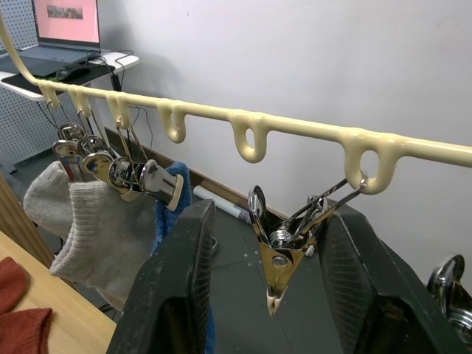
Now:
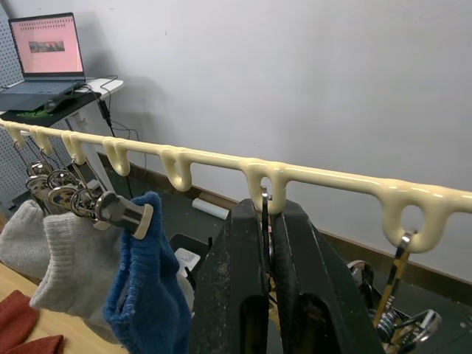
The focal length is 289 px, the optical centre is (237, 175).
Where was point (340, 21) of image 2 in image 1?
[370, 21]
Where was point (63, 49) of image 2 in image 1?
[81, 17]
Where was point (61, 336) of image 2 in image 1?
[50, 309]
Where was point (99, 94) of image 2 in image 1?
[112, 68]
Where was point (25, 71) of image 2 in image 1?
[40, 35]
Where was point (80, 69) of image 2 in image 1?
[96, 40]
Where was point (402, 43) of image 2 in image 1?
[431, 52]
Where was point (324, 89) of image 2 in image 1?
[343, 90]
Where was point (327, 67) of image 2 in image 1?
[349, 68]
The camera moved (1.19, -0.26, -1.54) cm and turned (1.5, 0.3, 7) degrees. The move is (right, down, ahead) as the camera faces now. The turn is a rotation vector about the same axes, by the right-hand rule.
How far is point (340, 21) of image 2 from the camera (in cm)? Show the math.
Same point in image 1: (370, 21)
Lens distortion: small
Without the rotation = (370, 21) rotated by (-1.5, -0.3, -7) degrees = (347, 16)
Disparity in x = 347 − 340 = 7 px, too small to triangulate
Depth by eye ≈ 70.0 cm
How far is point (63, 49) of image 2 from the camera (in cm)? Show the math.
Same point in image 1: (81, 17)
Lens distortion: too large to triangulate
Depth by eye ≈ 106.7 cm
